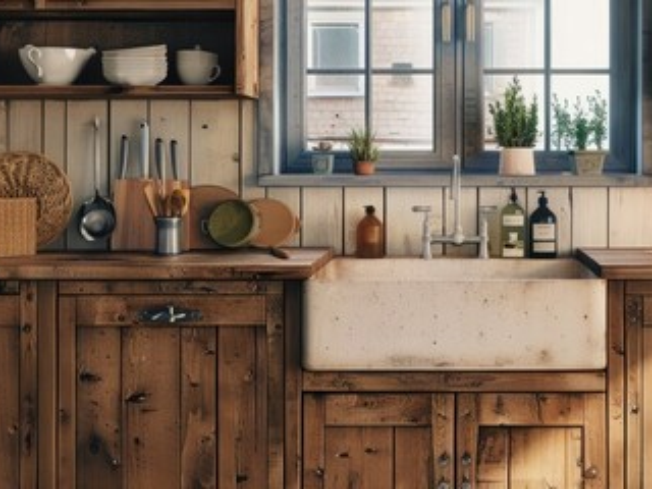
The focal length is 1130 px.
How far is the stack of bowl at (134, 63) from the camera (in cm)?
327.0
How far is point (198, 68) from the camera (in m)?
3.338
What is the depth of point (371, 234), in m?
3.449
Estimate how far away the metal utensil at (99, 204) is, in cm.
346.5
